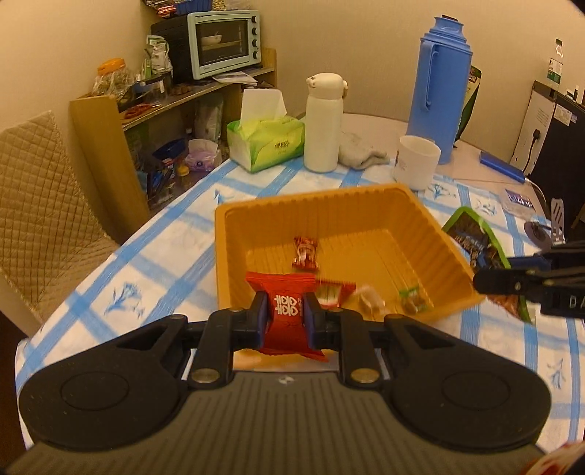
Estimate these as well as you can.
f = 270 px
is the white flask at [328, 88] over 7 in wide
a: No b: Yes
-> a
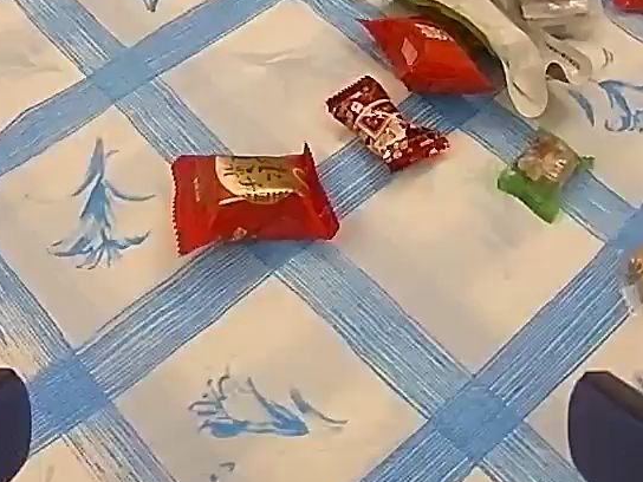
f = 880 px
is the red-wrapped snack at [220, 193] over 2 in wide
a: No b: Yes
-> a
